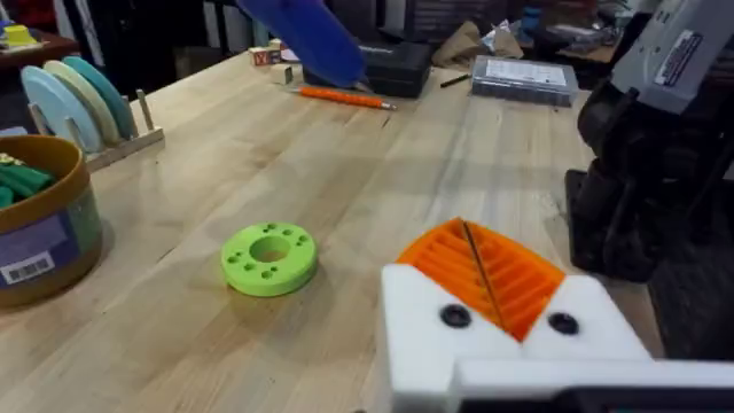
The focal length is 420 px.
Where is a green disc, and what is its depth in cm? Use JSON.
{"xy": [268, 254], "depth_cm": 41.1}
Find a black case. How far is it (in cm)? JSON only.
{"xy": [398, 62], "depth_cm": 77.6}
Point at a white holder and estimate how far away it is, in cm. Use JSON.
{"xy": [100, 160], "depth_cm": 53.2}
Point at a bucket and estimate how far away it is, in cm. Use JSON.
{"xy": [49, 224], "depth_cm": 32.7}
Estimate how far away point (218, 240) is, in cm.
43.0
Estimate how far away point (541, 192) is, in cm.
53.8
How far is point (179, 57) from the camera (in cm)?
229.7
